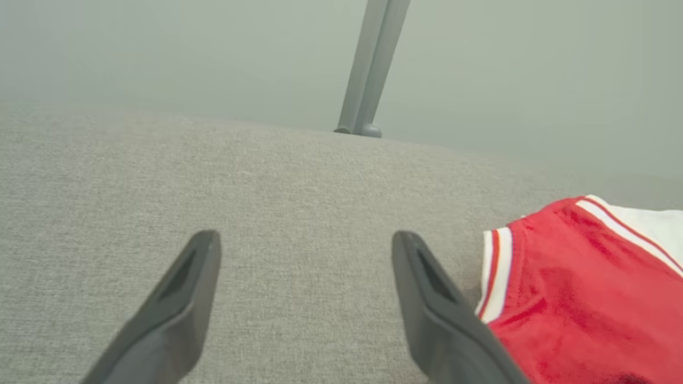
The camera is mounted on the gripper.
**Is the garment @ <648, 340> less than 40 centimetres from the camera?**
yes

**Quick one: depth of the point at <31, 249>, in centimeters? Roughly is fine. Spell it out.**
twenty-two centimetres

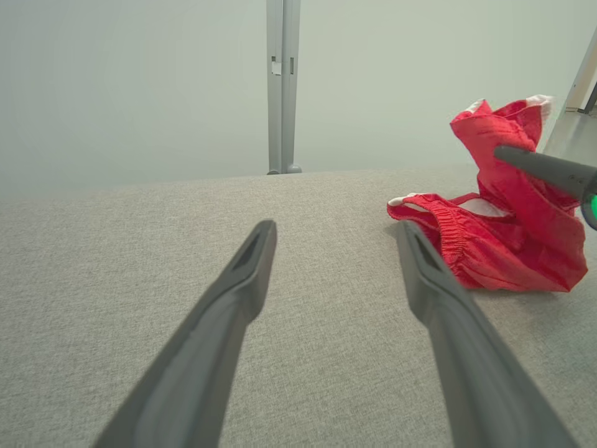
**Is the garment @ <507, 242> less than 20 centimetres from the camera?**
no

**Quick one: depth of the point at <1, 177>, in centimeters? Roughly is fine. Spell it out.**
sixty-four centimetres

